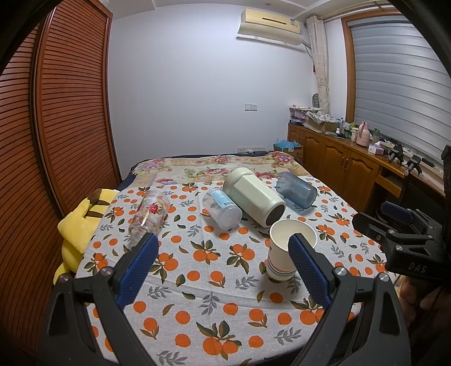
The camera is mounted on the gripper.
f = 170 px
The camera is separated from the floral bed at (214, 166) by 137.7 cm.
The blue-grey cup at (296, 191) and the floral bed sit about 101.6 cm from each other.
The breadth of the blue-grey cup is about 6.4 cm.
